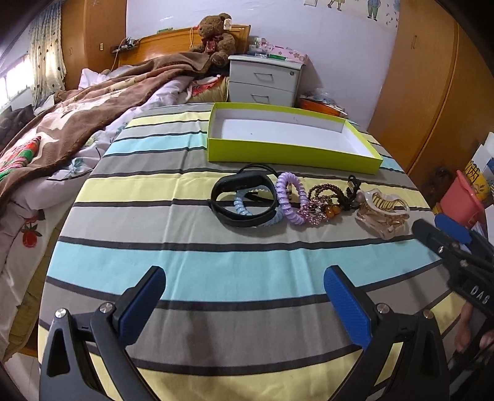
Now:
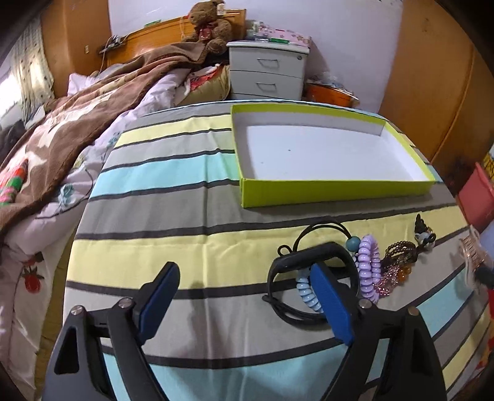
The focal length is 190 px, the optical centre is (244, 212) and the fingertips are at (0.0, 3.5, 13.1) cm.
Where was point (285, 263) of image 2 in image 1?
[224, 180]
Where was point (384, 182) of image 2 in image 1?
[324, 151]
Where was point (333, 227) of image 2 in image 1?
[264, 168]
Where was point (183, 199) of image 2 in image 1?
[170, 156]
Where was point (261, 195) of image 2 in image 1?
[221, 152]
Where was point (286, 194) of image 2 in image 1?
[237, 152]
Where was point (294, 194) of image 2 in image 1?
[244, 152]
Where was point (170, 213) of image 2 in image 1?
[160, 163]
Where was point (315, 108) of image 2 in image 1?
[286, 108]
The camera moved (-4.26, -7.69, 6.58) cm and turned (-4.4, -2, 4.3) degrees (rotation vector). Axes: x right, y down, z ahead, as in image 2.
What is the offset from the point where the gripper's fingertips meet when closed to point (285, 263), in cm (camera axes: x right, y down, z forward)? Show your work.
Match in image 1: (224, 180)
Lens distortion: small
Without the rotation = (224, 180) rotated by (4.4, 2, -4.3) degrees = (227, 166)
Shift in y = 166 − 263 = -97 px
Pixels from centre = 166 − 212 = -46 px
Depth = (focal length × move down − pixels from centre × move ahead) ÷ shift = (190 × (-7.69) − (-46) × 6.58) ÷ (-97) = (-1461.1 − (-302.68)) ÷ (-97) = -1158.42 ÷ (-97) = 11.9 cm
Right of the camera ≈ 2.7 cm
Down from the camera ≈ 3.4 cm
Offset = (right, down, depth) − fingertips = (2.7, 3.4, 11.9) − (0.0, 3.5, 13.1) = (2.7, -0.1, -1.2) cm
Would the fingertips close on that exact spot? maybe
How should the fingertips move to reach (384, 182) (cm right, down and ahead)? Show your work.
Match in image 1: (324, 151)
Lens distortion: too large to triangulate
Depth ≈ 15.2 cm
Right of the camera ≈ 14.2 cm
Down from the camera ≈ -3.0 cm
Offset = (right, down, depth) − fingertips = (14.2, -3.0, 15.2) − (0.0, 3.5, 13.1) = (14.2, -6.5, 2.1) cm
Would the fingertips close on that exact spot? no
